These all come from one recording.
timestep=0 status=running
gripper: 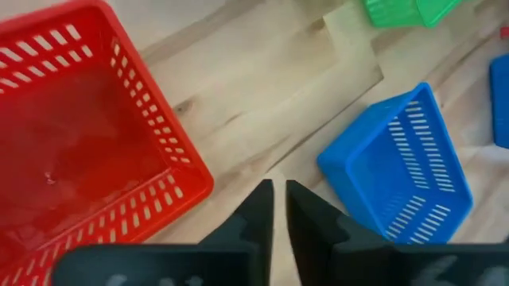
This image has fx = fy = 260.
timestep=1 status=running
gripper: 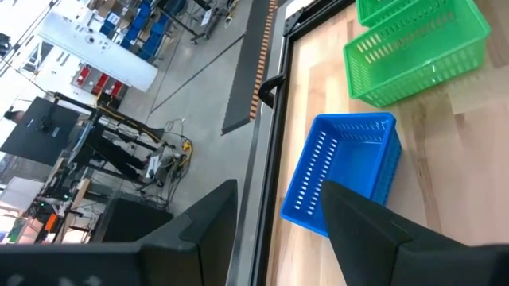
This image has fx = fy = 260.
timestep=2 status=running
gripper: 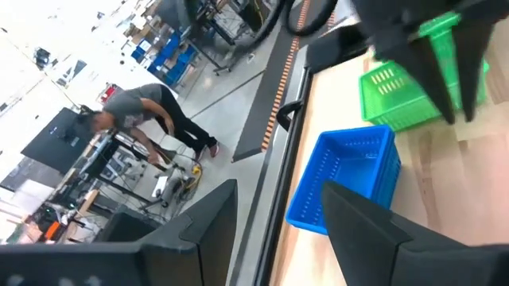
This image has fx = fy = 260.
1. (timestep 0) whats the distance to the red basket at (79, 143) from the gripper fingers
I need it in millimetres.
142
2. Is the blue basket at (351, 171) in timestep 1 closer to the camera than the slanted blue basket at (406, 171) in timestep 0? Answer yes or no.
No.
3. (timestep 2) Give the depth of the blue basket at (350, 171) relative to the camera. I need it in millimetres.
408
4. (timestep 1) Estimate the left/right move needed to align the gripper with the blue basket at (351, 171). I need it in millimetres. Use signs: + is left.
-122
